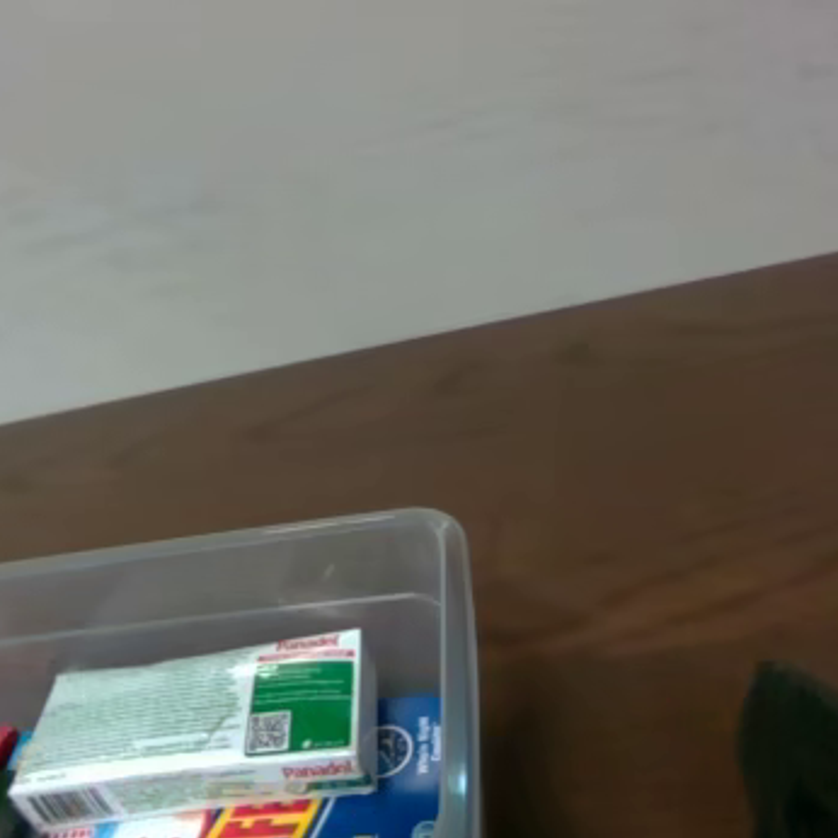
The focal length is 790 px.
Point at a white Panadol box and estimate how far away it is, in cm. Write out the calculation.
Pixel: (228, 727)
Edges: (27, 749), (373, 709)
Span in the image = √((373 - 27)² + (749 - 709)²) = 348 px
Actual span ≈ 12.0 cm
Distance from the camera = focal length × actual span / span in the image = 790 × 12.0 / 348 = 27.2 cm
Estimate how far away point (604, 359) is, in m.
0.51
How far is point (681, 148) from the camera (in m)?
0.53
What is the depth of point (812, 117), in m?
0.51
